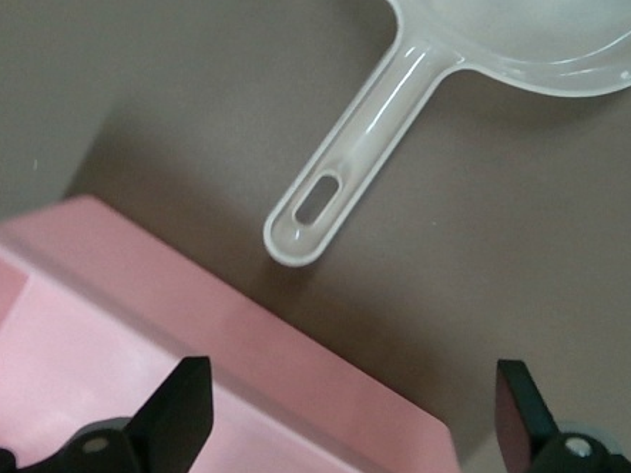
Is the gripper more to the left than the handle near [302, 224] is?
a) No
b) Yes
a
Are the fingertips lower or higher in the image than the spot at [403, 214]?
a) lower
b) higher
a
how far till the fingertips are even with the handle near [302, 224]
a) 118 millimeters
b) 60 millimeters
a
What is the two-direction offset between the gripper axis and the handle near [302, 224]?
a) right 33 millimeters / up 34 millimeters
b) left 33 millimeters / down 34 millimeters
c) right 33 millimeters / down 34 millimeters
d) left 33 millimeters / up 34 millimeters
d
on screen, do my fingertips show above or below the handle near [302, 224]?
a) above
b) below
b
